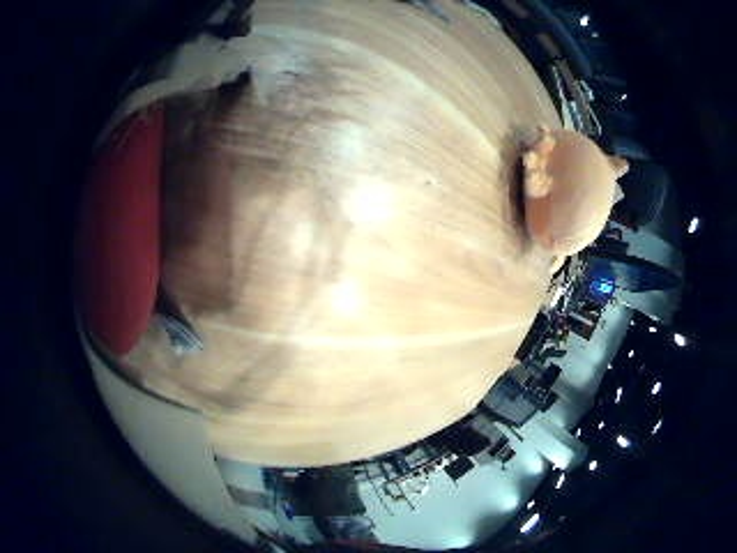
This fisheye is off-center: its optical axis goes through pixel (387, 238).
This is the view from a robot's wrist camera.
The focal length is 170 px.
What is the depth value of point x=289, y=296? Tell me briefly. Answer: Roughly 0.075m.
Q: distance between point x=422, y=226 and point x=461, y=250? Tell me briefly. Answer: Around 0.041m, point to point.
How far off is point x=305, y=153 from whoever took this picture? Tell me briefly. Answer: Somewhere near 0.062m.
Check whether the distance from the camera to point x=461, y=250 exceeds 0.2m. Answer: No.
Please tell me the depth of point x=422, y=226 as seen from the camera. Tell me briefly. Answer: Approximately 0.097m.
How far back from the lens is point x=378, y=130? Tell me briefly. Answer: Close to 0.072m.
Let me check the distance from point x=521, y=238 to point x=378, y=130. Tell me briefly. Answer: About 0.182m.
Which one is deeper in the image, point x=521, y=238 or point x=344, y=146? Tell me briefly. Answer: Looks like point x=521, y=238.
